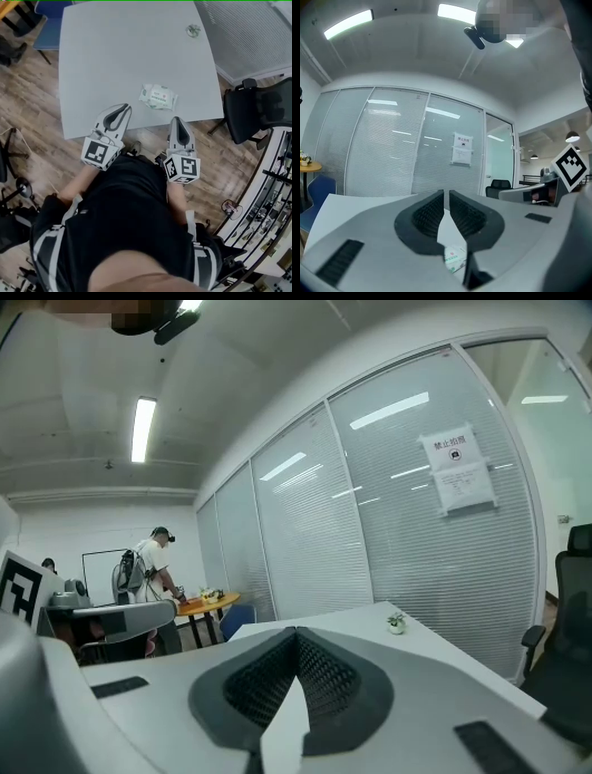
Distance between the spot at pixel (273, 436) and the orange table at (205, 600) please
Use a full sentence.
A string stretched from the spot at pixel (273, 436) to the orange table at (205, 600) would measure 2.10 meters.
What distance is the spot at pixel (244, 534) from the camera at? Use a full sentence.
In camera coordinates, the spot at pixel (244, 534) has a depth of 2.19 meters.
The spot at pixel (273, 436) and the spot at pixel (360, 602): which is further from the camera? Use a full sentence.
Looking at the spot at pixel (273, 436) and the spot at pixel (360, 602), the one further back is the spot at pixel (273, 436).
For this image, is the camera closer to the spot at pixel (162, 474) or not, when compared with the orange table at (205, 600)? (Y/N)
N.
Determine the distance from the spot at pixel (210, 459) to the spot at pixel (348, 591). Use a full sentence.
The vector from the spot at pixel (210, 459) to the spot at pixel (348, 591) has a length of 3.33 meters.
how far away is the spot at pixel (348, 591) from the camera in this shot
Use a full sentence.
From the lens, the spot at pixel (348, 591) is about 1.24 meters away.
